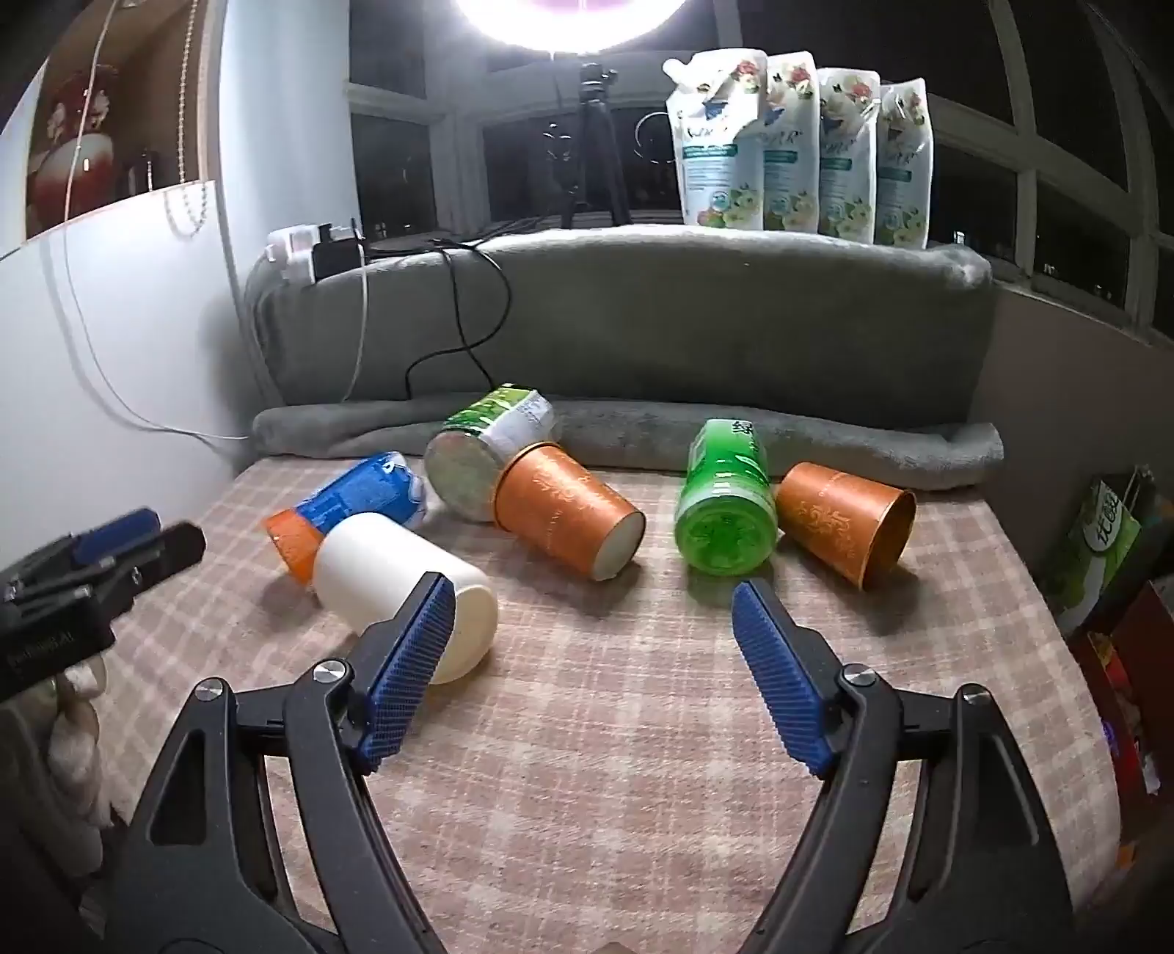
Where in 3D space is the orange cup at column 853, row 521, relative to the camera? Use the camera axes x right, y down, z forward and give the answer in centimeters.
(15.3, 3.4, 23.0)
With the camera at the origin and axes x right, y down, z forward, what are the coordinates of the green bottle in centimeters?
(8.1, 3.4, 25.7)
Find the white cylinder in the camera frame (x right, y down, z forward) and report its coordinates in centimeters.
(-11.6, 5.3, 21.2)
